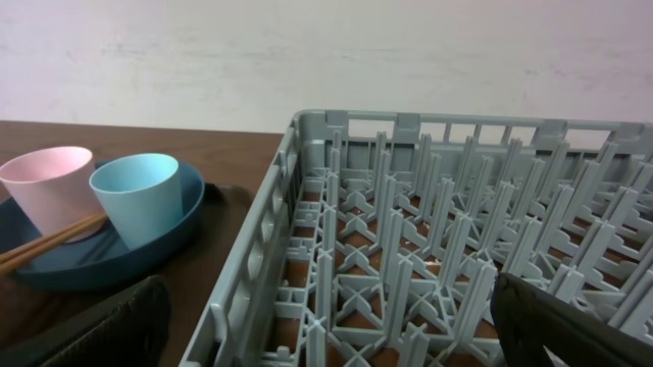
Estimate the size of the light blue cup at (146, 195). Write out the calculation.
Real span ≈ 8.7 cm
Edge pixels: (124, 157), (167, 231)
Span in pixels = √((167 − 124)² + (231 − 157)²) = 86 px
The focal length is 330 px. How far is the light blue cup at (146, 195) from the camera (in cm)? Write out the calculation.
Distance = focal length × real span ÷ span in pixels = 330 × 8.7 ÷ 86 = 33.4 cm
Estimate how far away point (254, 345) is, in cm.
22.1
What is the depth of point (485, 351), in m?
0.242
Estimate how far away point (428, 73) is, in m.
0.538
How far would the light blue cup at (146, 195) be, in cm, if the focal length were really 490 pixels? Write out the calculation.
Distance = focal length × real span ÷ span in pixels = 490 × 8.7 ÷ 86 = 49.6 cm
